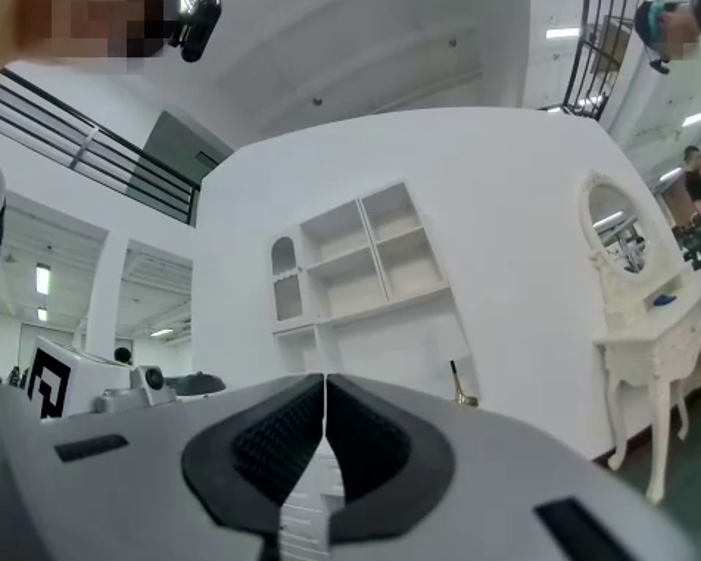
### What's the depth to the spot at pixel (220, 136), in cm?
Somewhere near 330.4 centimeters.

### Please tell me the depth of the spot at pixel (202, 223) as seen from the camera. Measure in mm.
Looks like 2307 millimeters.

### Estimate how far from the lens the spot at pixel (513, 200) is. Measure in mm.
Roughly 1113 millimeters from the viewpoint.

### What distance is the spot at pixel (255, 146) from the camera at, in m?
Roughly 2.242 meters from the viewpoint.

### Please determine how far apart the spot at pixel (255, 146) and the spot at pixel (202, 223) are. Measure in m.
~1.144 meters

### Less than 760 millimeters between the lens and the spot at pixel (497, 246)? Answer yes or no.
no

